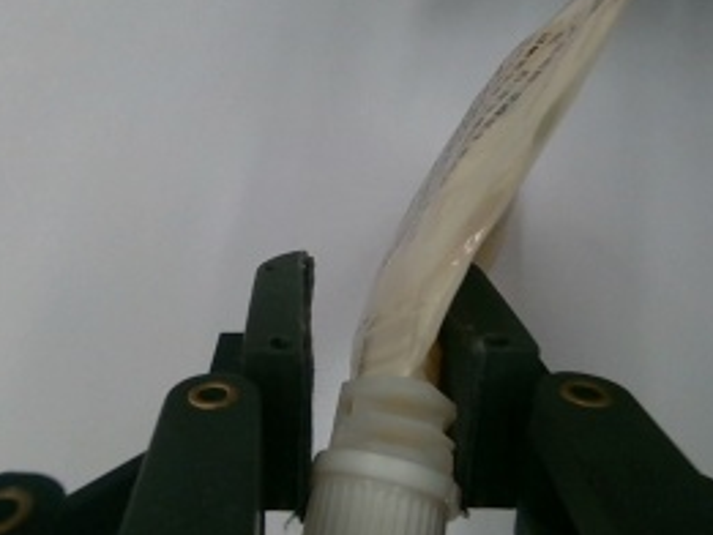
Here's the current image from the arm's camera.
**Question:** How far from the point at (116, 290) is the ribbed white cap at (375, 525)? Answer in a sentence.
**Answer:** The actual distance between the ribbed white cap at (375, 525) and the point at (116, 290) is close to 0.202 meters.

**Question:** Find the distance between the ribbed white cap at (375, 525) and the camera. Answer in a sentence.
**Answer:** The picture puts the ribbed white cap at (375, 525) at a depth of 0.070 meters.

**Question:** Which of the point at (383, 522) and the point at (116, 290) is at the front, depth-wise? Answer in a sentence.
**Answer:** Depth-wise, of the point at (383, 522) and the point at (116, 290), the nearer is the point at (383, 522).

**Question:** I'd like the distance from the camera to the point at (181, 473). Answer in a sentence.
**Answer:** Seen from the camera, the point at (181, 473) lies at a depth of 0.059 meters.

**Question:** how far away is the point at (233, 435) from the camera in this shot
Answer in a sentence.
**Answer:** The point at (233, 435) is at a depth of 0.065 meters.

